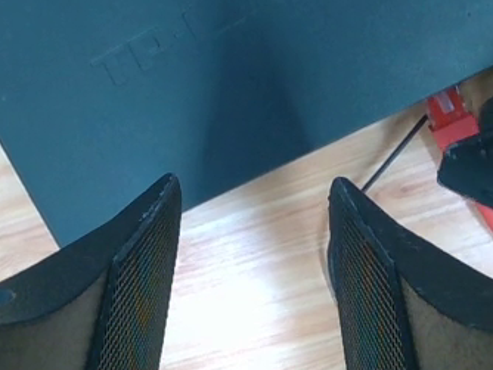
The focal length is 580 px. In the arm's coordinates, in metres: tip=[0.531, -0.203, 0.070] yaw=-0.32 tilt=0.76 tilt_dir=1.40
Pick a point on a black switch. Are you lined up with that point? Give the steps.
Black switch: pixel (219, 9)
Where the gripper would land if it went straight down: (265, 174)
Error right in the image ≈ -0.013 m
Error up in the image ≈ 0.049 m
Image right, in the arm's axes = (cos(yaw), sin(yaw)) = (cos(-0.32), sin(-0.32)) = (0.949, -0.315)
Image up, in the arm's axes = (-sin(yaw), cos(yaw)) = (0.315, 0.949)
Move = error right * image right + error up * image up = -0.013 * (0.949, -0.315) + 0.049 * (0.315, 0.949) = (0.003, 0.051) m
Goal = tip + move = (0.531, -0.203) + (0.003, 0.051) = (0.534, -0.152) m
Distance to move = sqrt(0.003^2 + 0.051^2) = 0.051 m
Lined up (within 0.02 m)? 0.051 >= 0.02, so no
